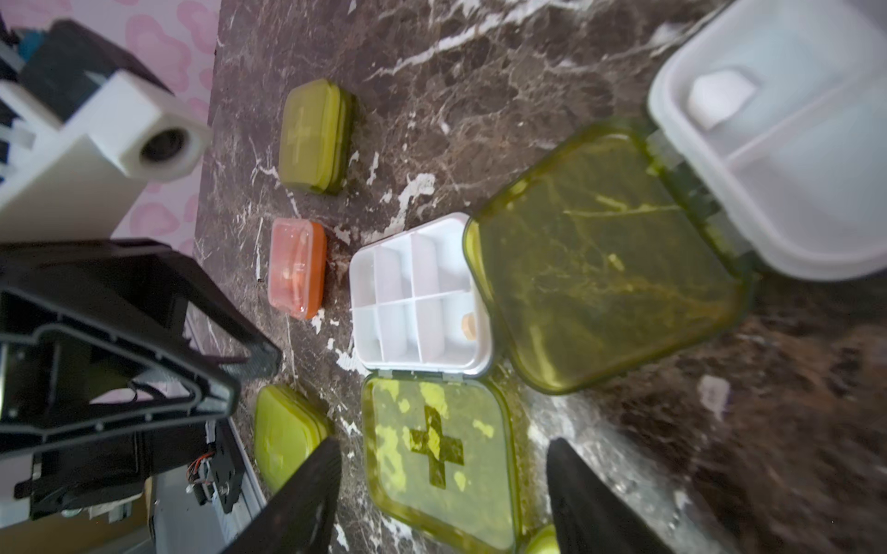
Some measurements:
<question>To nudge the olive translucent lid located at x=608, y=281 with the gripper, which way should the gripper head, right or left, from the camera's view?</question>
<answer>right</answer>
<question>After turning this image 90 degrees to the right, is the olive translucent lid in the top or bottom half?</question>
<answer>bottom</answer>
